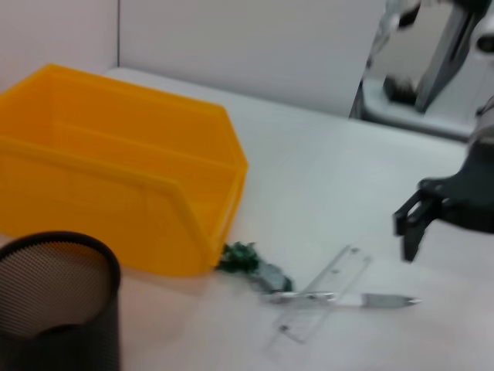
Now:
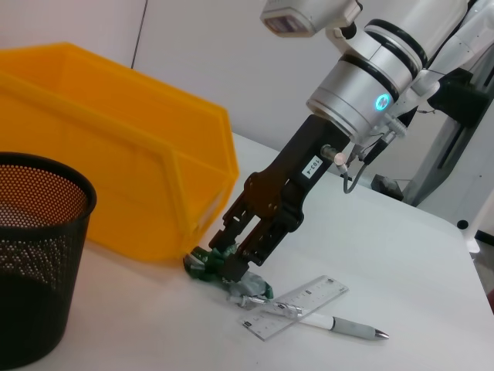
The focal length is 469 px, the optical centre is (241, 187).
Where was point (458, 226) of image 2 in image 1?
[477, 114]
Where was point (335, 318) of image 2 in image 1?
[365, 294]
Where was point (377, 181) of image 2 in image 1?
[388, 84]
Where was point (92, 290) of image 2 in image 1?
[133, 321]
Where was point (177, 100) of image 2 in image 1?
[173, 105]
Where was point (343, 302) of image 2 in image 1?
[370, 273]
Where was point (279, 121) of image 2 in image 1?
[278, 73]
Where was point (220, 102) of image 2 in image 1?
[214, 63]
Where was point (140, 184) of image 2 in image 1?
[156, 217]
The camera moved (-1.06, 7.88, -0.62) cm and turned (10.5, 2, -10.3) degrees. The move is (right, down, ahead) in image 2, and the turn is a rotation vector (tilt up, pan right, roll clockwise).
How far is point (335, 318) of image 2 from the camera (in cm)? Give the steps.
Match in image 1: (365, 294)
Lens distortion: small
With the camera's turn undone = (365, 294) rotated by (-10.5, -2, 10.3) degrees = (325, 409)
Parallax in y = 409 - 318 = 91 px
Pixels from centre = 409 - 187 = 222 px
Depth = (focal length * move down - pixels from centre * move ahead) / parallax = (469 * 7.88 - 222 * (-0.62)) / 91 = (3695.72 - (-137.64)) / 91 = 3833.36 / 91 = 42.1 cm
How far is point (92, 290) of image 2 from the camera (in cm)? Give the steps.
Match in image 1: (133, 321)
Lens distortion: small
With the camera's turn undone = (133, 321) rotated by (-10.5, -2, 10.3) degrees = (75, 396)
Parallax in y = 396 - 290 = 106 px
Pixels from centre = 396 - 187 = 209 px
Depth = (focal length * move down - pixels from centre * move ahead) / parallax = (469 * 7.88 - 209 * (-0.62)) / 106 = (3695.72 - (-129.58)) / 106 = 3825.3 / 106 = 36.1 cm
